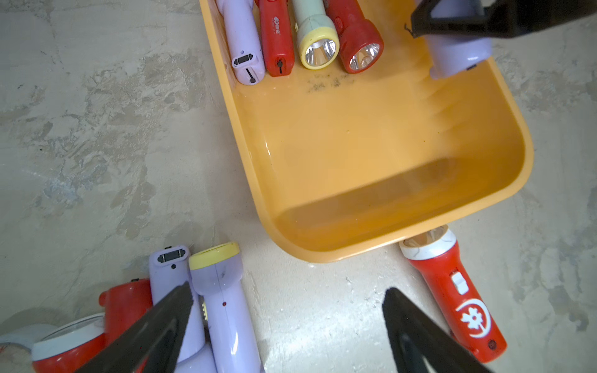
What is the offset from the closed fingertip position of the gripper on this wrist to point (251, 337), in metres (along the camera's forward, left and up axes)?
(0.086, 0.034, -0.077)

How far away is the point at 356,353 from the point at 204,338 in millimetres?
146

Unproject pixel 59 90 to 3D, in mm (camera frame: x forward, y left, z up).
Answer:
(246, 274, 101)

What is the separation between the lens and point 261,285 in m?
0.214

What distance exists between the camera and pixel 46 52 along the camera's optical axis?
0.838 ft

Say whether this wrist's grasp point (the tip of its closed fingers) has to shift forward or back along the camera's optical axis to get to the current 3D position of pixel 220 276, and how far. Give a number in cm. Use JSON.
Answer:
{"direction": "forward", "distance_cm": 7.9}

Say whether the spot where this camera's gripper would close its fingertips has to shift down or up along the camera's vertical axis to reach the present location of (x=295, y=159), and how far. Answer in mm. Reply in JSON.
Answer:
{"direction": "up", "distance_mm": 74}

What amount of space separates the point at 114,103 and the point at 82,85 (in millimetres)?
46

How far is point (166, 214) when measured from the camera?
0.735ft

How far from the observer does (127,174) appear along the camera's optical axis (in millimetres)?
230

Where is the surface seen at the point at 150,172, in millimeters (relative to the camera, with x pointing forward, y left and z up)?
(232, 156, 9)

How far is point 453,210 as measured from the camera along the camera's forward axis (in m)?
0.165

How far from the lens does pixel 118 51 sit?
0.260 metres

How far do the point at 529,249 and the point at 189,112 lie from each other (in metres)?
0.414

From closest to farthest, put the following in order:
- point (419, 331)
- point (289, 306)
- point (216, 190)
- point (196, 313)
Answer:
point (419, 331) < point (196, 313) < point (289, 306) < point (216, 190)

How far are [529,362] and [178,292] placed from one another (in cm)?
33.8

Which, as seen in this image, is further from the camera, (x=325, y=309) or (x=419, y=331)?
(x=325, y=309)

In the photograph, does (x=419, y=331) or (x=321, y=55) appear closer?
(x=419, y=331)

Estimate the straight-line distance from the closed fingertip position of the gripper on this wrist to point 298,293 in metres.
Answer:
0.132

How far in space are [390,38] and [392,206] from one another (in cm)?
21.0

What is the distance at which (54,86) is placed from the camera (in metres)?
0.247

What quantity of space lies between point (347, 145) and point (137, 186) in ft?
0.787

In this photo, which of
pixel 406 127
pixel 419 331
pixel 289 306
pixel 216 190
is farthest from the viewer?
pixel 406 127

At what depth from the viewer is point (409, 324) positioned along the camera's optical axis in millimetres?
76

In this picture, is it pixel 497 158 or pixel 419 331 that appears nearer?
pixel 419 331

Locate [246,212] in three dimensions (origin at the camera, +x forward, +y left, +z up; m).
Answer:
(0.228, 0.048, -0.031)

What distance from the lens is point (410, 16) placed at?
0.573ft
